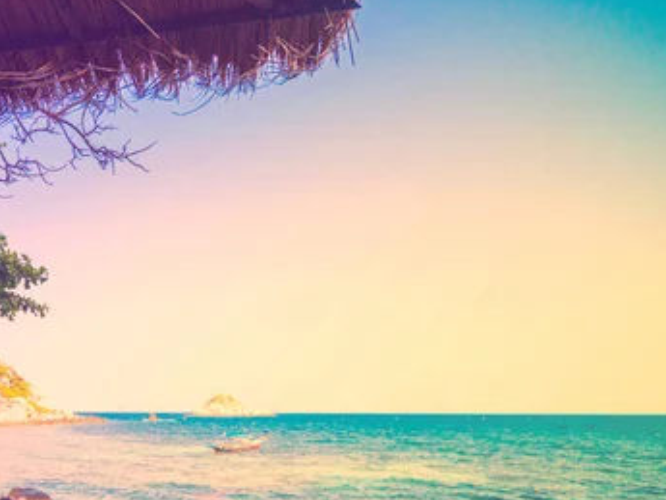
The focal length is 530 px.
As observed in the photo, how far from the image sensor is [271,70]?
2.45m

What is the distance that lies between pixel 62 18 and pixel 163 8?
434mm

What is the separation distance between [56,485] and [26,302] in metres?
18.1

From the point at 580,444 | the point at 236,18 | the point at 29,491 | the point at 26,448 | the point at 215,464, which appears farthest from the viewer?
the point at 580,444

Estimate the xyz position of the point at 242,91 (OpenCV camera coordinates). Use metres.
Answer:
(-0.45, -0.76, 2.56)

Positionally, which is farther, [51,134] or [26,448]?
[26,448]

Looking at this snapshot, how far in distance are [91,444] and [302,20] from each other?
59.5 m

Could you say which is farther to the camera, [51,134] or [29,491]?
[29,491]

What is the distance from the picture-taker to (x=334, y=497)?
877 inches

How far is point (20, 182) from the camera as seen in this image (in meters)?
2.78

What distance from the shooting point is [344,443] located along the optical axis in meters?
61.4

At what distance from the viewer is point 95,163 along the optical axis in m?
2.70

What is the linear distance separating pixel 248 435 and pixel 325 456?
36.9 m

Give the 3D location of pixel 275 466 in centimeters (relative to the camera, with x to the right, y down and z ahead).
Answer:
(-406, 1468, 3445)

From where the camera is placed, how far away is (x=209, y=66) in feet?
7.85

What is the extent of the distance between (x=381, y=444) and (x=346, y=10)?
2372 inches

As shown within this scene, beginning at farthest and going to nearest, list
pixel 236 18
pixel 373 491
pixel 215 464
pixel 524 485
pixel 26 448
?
pixel 26 448 > pixel 215 464 > pixel 524 485 > pixel 373 491 > pixel 236 18

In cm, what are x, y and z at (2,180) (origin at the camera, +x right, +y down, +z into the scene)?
(-180, -38, 272)

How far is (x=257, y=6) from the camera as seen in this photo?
217cm

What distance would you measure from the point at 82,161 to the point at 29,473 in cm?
3234

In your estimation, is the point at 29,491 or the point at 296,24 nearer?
the point at 296,24

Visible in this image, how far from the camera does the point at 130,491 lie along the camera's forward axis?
73.1ft

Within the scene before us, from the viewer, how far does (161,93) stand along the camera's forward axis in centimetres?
250
